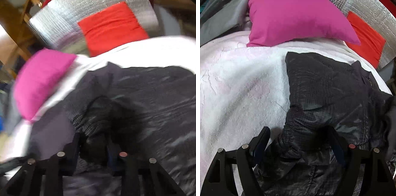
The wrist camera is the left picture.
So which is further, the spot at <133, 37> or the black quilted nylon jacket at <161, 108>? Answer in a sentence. Comparing the spot at <133, 37> with the black quilted nylon jacket at <161, 108>, the object at greater depth is the spot at <133, 37>.
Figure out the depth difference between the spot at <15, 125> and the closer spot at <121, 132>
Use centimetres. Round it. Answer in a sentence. With the spot at <121, 132> set to zero depth, the spot at <15, 125> sits at 30 cm.
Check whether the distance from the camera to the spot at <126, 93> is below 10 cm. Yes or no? no
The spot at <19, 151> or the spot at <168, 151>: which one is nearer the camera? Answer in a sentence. Between the spot at <19, 151> and the spot at <168, 151>, the lens is nearest to the spot at <168, 151>.
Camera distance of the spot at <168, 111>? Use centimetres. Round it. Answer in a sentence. The camera sees the spot at <168, 111> at a depth of 12 cm.
